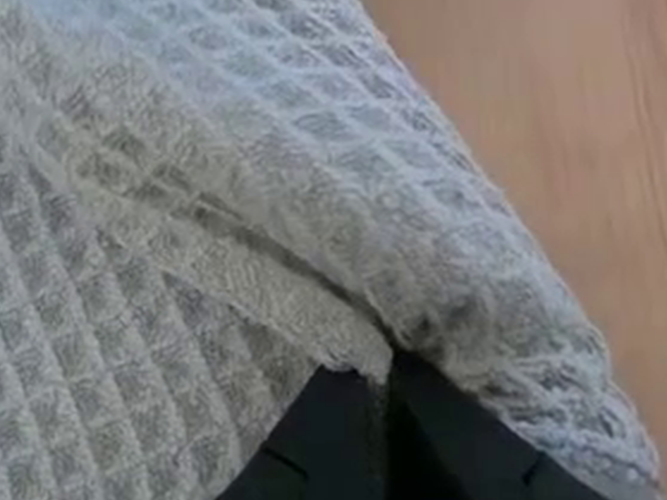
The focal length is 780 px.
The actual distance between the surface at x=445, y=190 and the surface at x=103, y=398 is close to 5.7cm.
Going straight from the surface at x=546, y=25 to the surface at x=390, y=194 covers 3.2cm.
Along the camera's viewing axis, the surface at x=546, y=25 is 10.5cm out.
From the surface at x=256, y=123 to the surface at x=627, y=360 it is 5.6cm.
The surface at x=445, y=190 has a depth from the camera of 10.0cm.
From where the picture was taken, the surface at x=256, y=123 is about 10.3cm away.
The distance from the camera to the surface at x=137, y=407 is 11.0cm.
